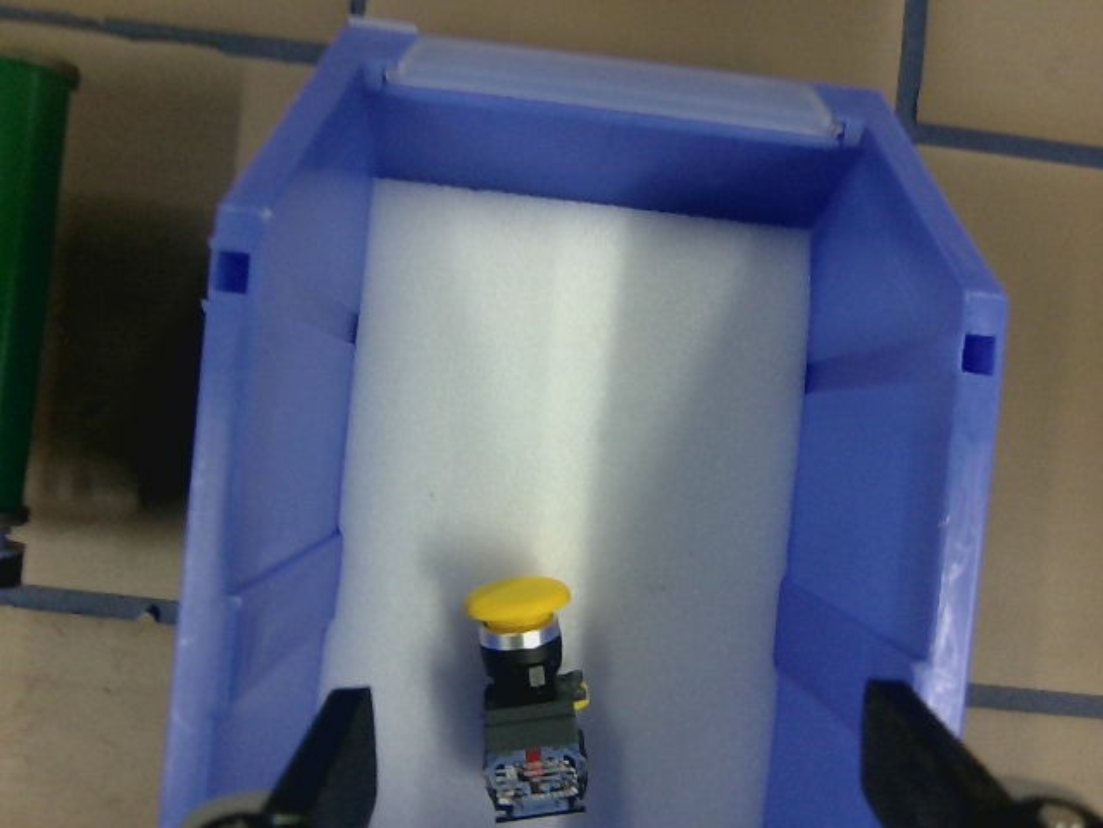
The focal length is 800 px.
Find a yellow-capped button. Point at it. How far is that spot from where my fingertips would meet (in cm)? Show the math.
Where the fingertips would meet: at (613, 702), depth ≈ 16.0 cm
Yellow-capped button: at (514, 604), depth ≈ 28.3 cm
Forward = object depth - fingertip depth = 28.3 - 16.0 = 12.3 cm
Right of the fingertips ≈ -2.6 cm
Down from the fingertips ≈ 1.0 cm
Distance = √(forward² + right² + down²) = √(12.3² + (-2.6)² + 1.0²) = 12.6 cm
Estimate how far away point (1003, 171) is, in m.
0.350
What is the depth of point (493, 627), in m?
0.285
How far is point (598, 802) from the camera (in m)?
0.308
